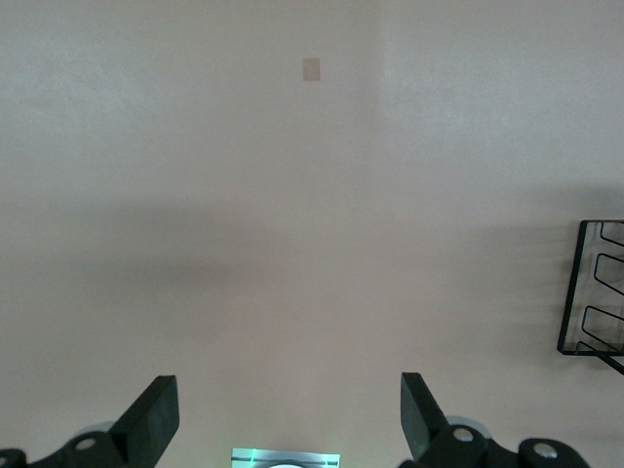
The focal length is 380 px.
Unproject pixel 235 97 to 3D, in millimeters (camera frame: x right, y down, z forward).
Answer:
(-113, -199, 535)

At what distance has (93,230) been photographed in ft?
1.901

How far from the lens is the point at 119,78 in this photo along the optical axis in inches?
20.84

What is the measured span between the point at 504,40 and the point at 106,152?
589mm

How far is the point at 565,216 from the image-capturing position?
57.5cm

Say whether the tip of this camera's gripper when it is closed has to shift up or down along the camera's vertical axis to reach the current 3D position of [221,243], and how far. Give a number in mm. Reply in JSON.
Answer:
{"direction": "up", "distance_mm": 54}

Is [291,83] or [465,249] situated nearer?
[291,83]

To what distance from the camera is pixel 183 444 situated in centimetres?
66.7

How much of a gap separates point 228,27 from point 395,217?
35.8cm

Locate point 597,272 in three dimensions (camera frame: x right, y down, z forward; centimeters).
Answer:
(44.8, 5.4, 59.4)

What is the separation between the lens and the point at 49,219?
0.575 metres

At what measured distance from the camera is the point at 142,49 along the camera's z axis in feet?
1.708

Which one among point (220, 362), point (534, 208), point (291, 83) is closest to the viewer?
point (291, 83)

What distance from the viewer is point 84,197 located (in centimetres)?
56.8

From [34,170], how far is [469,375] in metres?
0.761

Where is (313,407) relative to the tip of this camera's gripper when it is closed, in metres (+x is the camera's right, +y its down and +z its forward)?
(0.008, 0.229, 0.484)

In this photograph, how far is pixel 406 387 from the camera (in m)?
0.140

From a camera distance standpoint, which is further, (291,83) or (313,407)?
(313,407)

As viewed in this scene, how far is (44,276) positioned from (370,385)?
559mm

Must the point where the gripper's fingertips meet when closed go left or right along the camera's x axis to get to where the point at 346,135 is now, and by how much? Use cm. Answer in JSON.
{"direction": "right", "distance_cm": 5.6}

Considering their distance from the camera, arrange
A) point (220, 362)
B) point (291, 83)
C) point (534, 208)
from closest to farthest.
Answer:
point (291, 83) → point (534, 208) → point (220, 362)

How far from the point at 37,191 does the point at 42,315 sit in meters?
0.203

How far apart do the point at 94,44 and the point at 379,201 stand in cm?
46.0

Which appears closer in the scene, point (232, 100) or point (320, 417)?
point (232, 100)

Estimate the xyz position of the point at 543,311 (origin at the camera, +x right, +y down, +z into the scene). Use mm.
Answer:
(372, 119, 610)

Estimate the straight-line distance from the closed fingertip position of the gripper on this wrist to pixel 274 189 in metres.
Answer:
0.427

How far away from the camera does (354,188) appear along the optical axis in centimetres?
56.6
